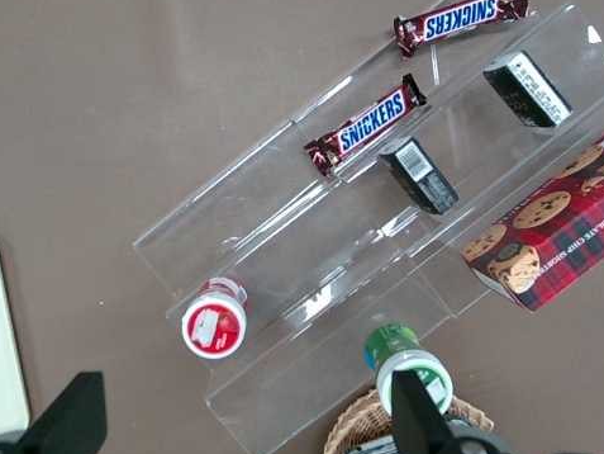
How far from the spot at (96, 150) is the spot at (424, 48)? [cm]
39.0 cm
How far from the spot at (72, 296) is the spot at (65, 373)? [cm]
9.4 cm
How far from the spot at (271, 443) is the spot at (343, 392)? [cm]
8.9 cm
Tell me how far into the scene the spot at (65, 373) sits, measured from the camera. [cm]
60.1 cm
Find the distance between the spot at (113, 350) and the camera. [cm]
59.8 cm
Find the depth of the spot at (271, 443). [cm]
52.3 cm
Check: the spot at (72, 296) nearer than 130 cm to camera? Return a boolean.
True
